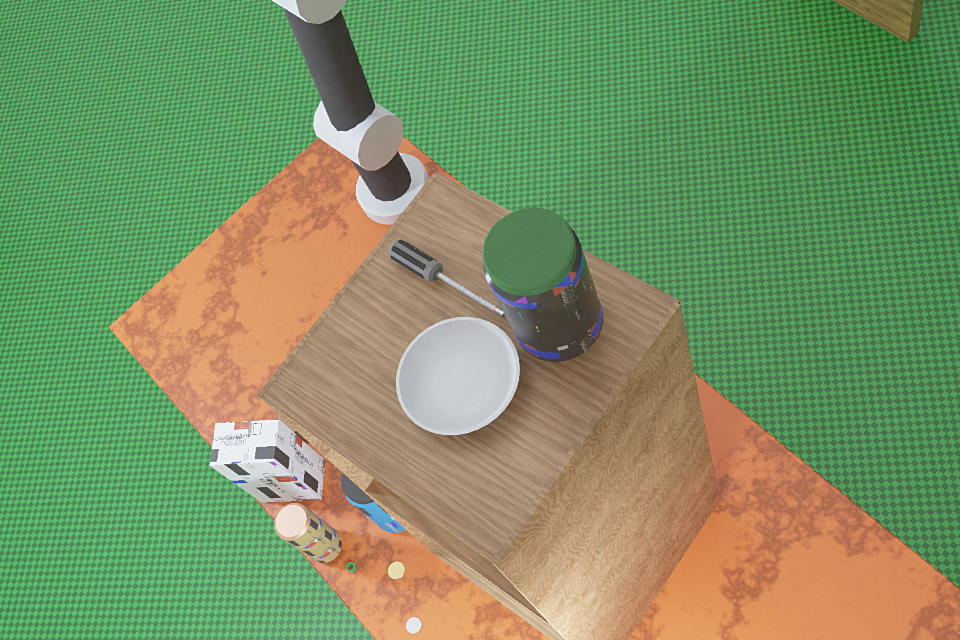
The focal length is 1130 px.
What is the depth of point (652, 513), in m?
1.302
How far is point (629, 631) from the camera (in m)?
1.495
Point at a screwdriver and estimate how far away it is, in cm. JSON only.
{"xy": [431, 270], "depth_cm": 108.7}
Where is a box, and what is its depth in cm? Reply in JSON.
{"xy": [267, 461], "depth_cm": 155.5}
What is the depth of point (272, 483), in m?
1.641
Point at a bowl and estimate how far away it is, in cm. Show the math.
Location: (457, 376)
Opposite edges: (396, 376), (518, 376)
Apparent span = 518 - 396 = 122 px
Real span ≈ 11.4 cm
Distance from the camera = focal length * real span / apparent span = 1130 * 11.4 / 122 = 105.6 cm
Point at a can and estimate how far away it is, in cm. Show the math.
Location: (308, 533)
Opposite edges: (297, 548), (319, 518)
Apparent span = sqrt((319 - 297)^2 + (548 - 518)^2) = 37 px
Real span ≈ 5.1 cm
Distance from the camera = focal length * real span / apparent span = 1130 * 5.1 / 37 = 155.8 cm
